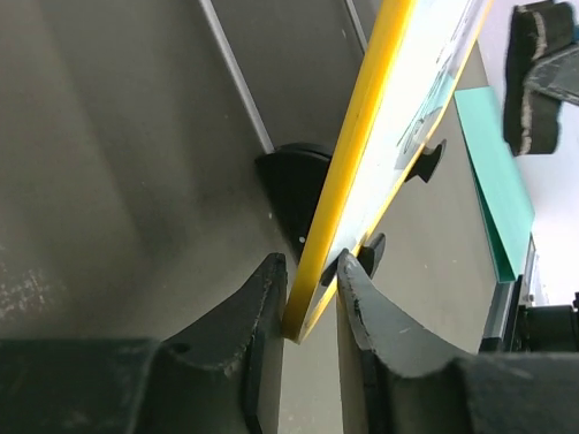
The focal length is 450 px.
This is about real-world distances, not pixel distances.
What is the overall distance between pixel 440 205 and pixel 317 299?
30.2 centimetres

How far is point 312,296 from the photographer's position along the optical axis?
0.120 m

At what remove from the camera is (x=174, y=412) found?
0.040m

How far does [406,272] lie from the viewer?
0.311 m

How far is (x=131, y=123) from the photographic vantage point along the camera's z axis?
145mm

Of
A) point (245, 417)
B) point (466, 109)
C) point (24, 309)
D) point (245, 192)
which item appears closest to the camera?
point (245, 417)

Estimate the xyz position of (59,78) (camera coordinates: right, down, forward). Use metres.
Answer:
(-0.065, -0.039, 0.127)

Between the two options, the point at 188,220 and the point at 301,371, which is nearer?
the point at 188,220

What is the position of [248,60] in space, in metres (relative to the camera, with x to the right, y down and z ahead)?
(-0.019, -0.070, 0.201)

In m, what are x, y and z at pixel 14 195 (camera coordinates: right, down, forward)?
(-0.068, -0.006, 0.113)

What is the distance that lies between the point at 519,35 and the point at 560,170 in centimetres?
65.7

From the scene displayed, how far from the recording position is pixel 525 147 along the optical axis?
22.0cm

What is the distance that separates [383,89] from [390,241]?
214mm

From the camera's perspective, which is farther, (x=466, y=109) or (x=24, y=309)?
(x=466, y=109)

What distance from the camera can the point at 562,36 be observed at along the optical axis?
19.3cm

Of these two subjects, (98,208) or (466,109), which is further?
(466,109)

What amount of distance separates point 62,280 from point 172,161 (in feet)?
0.179

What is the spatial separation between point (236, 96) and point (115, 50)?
0.057 meters

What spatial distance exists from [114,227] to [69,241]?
0.014 meters

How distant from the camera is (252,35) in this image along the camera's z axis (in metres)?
0.207

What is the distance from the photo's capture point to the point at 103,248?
5.15 inches

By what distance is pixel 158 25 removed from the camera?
0.526 ft

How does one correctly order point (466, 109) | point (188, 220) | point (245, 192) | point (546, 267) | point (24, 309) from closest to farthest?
1. point (24, 309)
2. point (188, 220)
3. point (245, 192)
4. point (466, 109)
5. point (546, 267)
